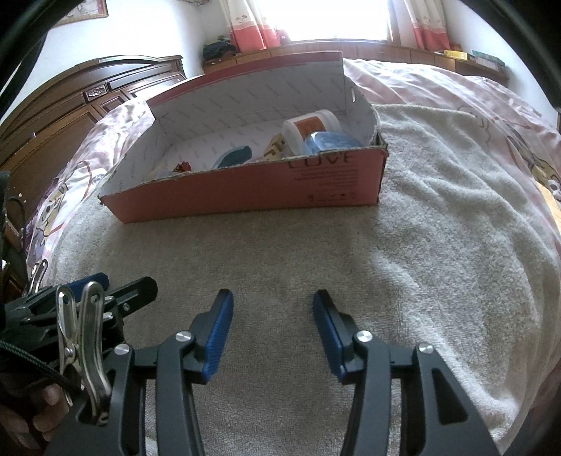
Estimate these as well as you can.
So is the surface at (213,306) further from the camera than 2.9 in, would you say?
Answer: Yes.
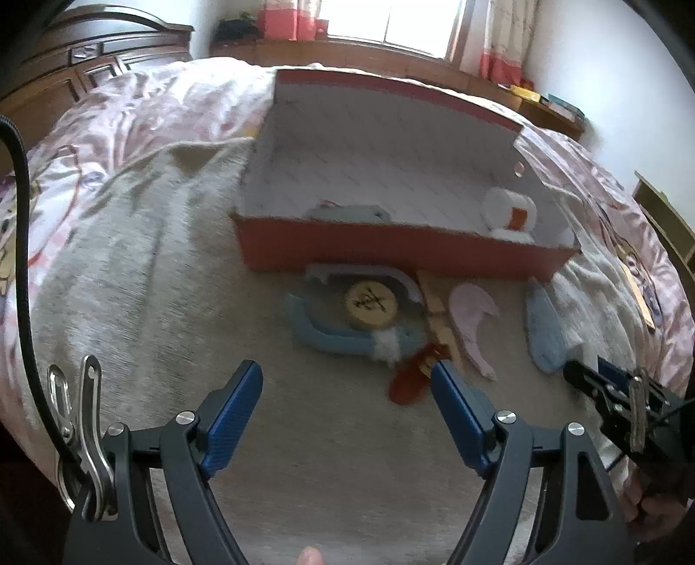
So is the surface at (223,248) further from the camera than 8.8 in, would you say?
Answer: No.
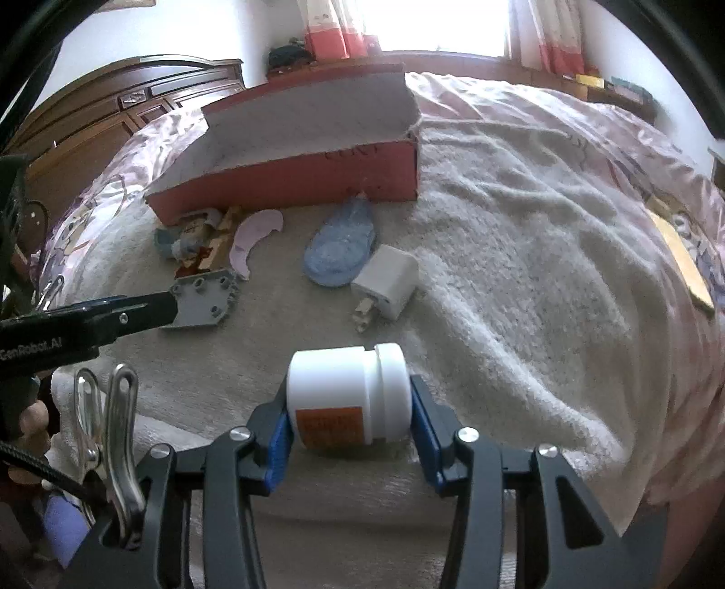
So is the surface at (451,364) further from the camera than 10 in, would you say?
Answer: No.
